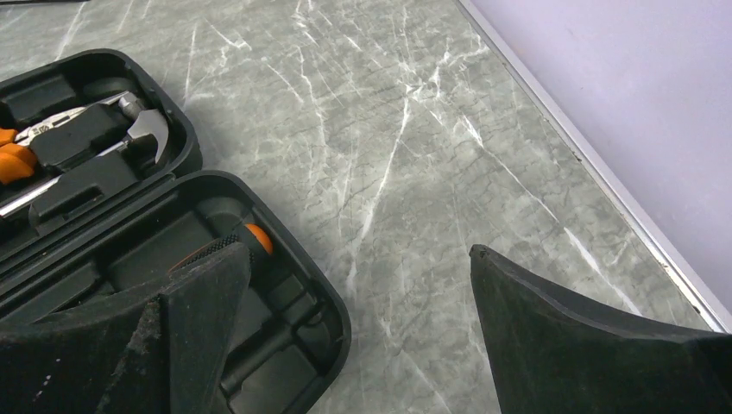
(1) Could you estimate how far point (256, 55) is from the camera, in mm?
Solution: around 319 mm
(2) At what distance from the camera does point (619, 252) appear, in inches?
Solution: around 9.1 in
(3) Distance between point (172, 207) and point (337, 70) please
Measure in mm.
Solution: around 171 mm
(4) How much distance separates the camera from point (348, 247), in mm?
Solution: around 231 mm
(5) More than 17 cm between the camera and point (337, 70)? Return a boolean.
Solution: true
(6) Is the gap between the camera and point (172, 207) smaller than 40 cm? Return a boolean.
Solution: true
